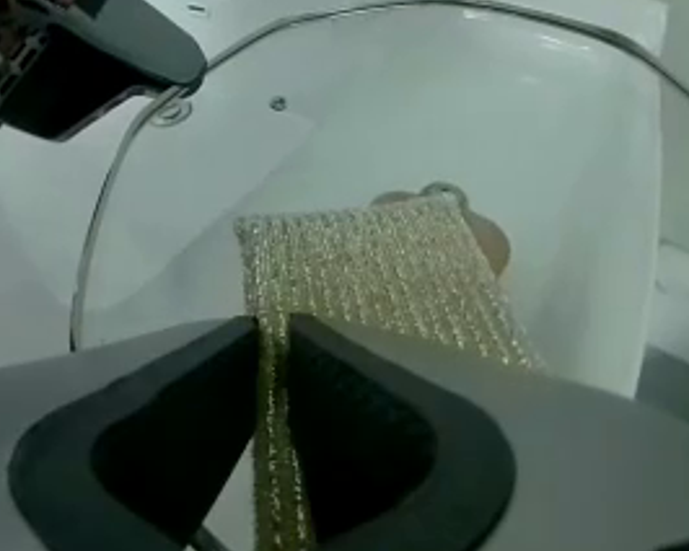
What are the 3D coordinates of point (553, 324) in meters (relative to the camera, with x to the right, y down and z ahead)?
(0.092, 0.026, 0.178)

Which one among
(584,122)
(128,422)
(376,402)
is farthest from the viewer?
(584,122)

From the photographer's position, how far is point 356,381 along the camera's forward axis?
95 millimetres

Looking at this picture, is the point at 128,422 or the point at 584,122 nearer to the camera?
the point at 128,422

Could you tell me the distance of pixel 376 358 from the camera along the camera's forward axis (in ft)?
0.324

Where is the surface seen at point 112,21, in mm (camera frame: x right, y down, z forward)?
(-115, -118, 142)

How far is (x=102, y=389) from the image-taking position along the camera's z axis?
7.2 centimetres

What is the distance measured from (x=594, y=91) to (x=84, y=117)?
1.061 feet

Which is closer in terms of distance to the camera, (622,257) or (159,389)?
(159,389)

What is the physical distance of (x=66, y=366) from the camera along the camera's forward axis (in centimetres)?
7.5

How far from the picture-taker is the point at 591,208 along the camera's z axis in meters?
0.197

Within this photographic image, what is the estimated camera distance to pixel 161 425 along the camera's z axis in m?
0.078

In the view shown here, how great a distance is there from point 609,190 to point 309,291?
0.574ft

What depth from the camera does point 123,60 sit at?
6.26 inches

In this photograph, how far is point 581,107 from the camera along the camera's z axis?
8.63 inches

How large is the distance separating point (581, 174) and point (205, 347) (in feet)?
0.687

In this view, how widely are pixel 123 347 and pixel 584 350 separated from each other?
175 millimetres
